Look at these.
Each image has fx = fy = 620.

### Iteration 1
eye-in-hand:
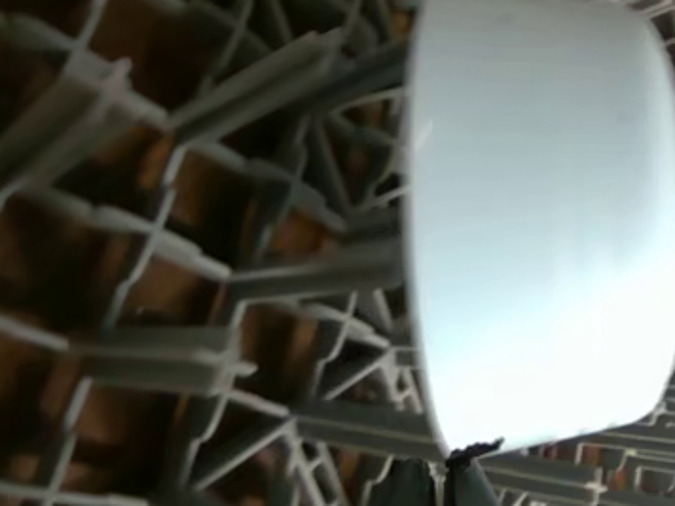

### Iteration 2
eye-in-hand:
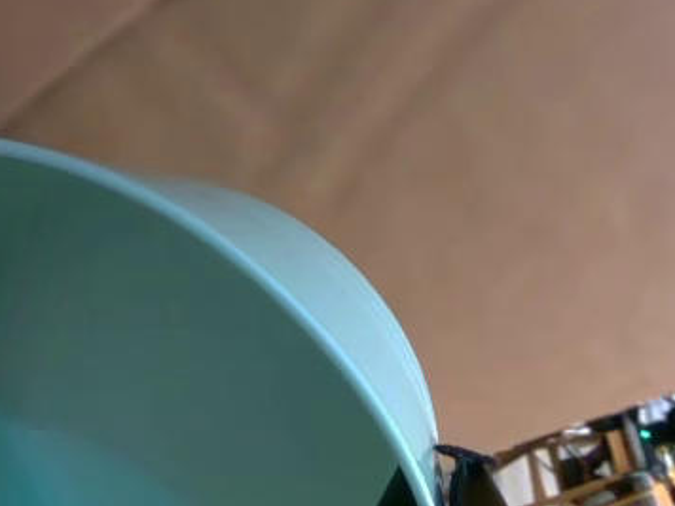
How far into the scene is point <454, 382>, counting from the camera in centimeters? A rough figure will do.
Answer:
Somewhere near 39 cm.
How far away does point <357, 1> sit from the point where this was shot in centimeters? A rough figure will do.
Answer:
Approximately 21 cm.
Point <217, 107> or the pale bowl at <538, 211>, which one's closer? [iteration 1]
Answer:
The pale bowl at <538, 211> is nearer.
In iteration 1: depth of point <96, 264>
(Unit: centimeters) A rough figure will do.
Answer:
That's 20 cm.
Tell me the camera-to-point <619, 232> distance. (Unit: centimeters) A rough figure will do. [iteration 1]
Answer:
Its depth is about 12 cm.
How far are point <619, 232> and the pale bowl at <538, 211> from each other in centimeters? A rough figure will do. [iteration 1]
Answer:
2 cm or so.
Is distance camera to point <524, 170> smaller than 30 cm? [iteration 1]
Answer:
Yes.
